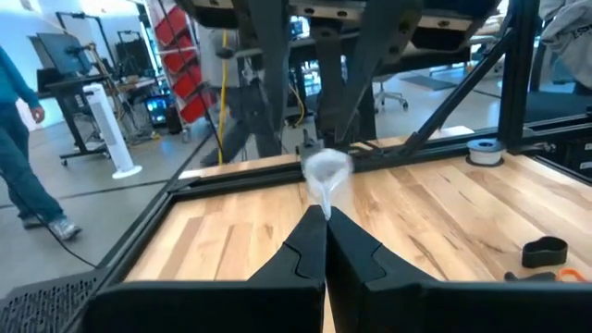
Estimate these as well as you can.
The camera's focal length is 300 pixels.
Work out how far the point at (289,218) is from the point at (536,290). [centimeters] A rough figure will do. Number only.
50

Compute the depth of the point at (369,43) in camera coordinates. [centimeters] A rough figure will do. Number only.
16

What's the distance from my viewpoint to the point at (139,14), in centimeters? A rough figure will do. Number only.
424

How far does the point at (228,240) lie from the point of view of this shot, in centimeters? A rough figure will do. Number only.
50

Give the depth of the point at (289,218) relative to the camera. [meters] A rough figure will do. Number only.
0.53

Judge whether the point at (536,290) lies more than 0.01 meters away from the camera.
Yes

